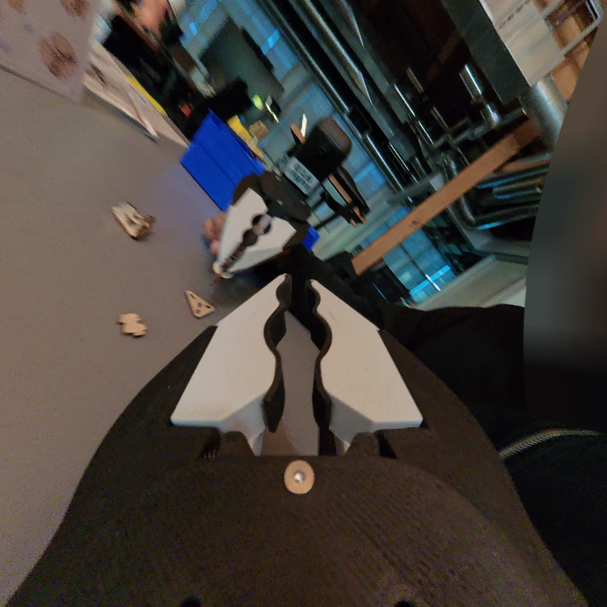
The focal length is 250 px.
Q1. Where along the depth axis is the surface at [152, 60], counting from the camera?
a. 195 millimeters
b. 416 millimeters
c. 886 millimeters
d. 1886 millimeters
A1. d

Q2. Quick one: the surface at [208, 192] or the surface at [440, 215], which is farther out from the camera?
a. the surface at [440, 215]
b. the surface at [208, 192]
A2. a

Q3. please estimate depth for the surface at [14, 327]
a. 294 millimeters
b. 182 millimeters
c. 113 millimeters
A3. c

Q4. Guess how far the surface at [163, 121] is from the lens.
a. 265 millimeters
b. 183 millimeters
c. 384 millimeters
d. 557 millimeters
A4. d

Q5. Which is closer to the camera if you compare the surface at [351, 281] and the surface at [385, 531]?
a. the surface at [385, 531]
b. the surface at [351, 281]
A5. a

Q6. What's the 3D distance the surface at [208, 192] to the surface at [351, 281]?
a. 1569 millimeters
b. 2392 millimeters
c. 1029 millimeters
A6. b

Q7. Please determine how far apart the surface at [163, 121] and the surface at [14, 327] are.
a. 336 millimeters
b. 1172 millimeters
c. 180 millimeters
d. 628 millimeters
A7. d

